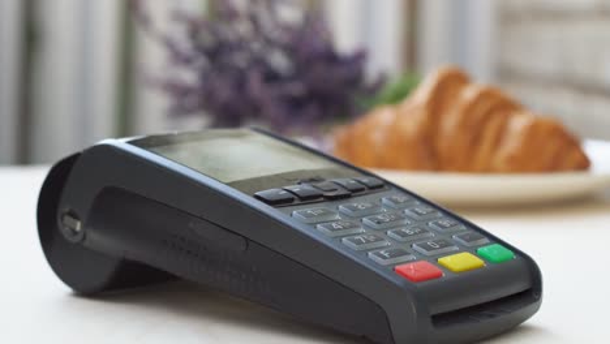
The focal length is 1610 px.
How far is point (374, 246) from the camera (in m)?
0.499
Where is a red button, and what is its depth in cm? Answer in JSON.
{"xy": [419, 271], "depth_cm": 48.5}
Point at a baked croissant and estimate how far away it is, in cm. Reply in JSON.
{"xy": [459, 133], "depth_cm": 83.1}
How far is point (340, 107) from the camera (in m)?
1.053
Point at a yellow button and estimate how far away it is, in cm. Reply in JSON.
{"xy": [462, 262], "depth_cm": 50.0}
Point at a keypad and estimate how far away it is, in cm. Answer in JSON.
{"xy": [392, 228], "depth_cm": 51.9}
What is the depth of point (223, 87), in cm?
103.0
